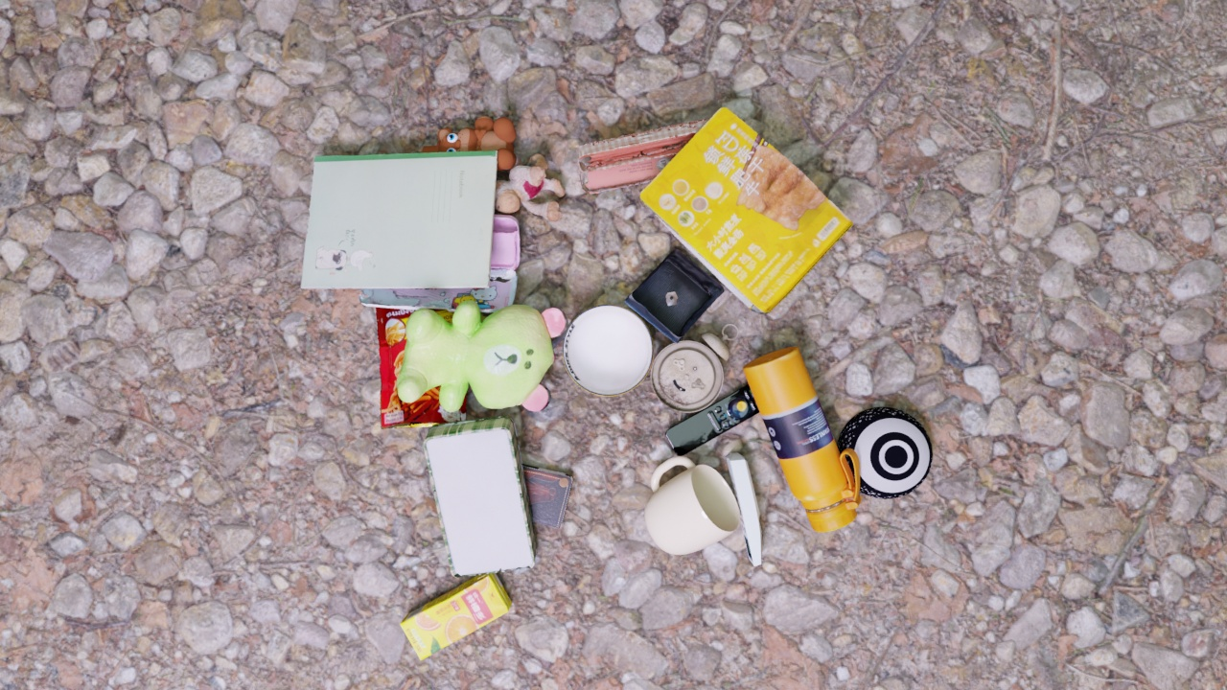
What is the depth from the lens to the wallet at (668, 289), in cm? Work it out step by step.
Opposite edges: (699, 265), (648, 323)
Real span across the view ≈ 10.0 cm
Apparent span = √((699 - 648)² + (323 - 265)²) = 77 px
Focal length ≈ 880 px
Depth = focal length × real span / apparent span = 880 × 10.0 / 77 = 114.3 cm
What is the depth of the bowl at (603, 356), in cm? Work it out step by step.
Opposite edges: (608, 305), (608, 396)
Real span across the view ≈ 11.8 cm
Apparent span = 396 - 305 = 91 px
Depth = focal length × real span / apparent span = 880 × 11.8 / 91 = 114.1 cm
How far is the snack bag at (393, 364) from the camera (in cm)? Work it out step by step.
Opposite edges: (408, 311), (414, 426)
Real span across the view ≈ 15.5 cm
Apparent span = √((414 - 408)² + (426 - 311)²) = 115 px
Depth = focal length × real span / apparent span = 880 × 15.5 / 115 = 118.6 cm
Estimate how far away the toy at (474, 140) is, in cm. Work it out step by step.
Opposite edges: (423, 146), (511, 168)
Real span across the view ≈ 12.0 cm
Apparent span = √((511 - 423)² + (168 - 146)²) = 91 px
Depth = focal length × real span / apparent span = 880 × 12.0 / 91 = 116.0 cm
